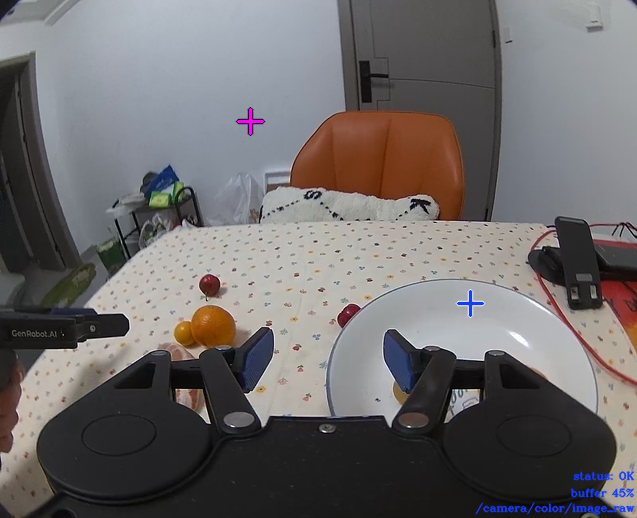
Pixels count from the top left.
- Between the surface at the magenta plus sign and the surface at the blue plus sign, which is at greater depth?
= surface at the magenta plus sign
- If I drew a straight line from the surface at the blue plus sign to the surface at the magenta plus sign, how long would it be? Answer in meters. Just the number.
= 1.650
